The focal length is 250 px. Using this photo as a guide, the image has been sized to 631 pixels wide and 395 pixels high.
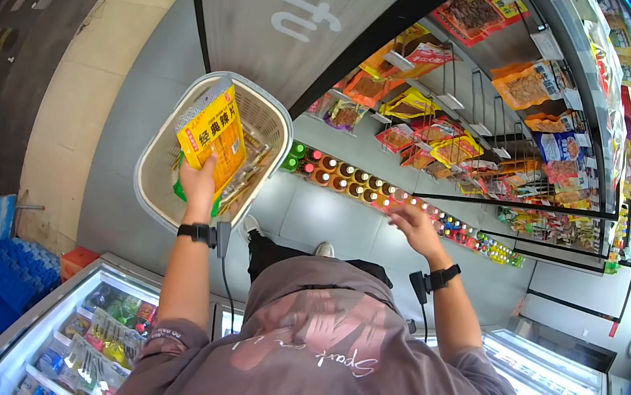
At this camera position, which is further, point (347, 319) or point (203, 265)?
point (203, 265)

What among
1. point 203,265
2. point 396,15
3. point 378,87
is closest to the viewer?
point 396,15

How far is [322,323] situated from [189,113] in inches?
15.44

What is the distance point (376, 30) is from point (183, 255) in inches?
18.73

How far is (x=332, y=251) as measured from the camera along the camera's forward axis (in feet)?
4.802

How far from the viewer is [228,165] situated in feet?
1.741

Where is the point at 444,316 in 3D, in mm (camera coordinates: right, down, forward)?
(250, 226, 390)

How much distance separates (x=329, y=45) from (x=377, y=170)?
1086mm

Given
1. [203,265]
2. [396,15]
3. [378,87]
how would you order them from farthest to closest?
[378,87] > [203,265] > [396,15]

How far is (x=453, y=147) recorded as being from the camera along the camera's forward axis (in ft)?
3.669

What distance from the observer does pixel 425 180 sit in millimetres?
1562

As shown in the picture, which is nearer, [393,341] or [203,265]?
[393,341]

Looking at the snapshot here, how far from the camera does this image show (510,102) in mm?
586

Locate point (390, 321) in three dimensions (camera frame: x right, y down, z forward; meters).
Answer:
(0.120, 0.192, 0.342)

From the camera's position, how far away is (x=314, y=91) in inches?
23.89

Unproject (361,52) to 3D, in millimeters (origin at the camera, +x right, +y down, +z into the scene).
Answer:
(85, -256, 383)

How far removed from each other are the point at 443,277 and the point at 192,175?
1.696ft

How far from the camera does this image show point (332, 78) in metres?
0.508

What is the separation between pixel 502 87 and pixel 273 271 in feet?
2.782

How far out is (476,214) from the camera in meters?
1.895

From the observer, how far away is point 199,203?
1.389ft

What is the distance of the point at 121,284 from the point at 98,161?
1109 millimetres
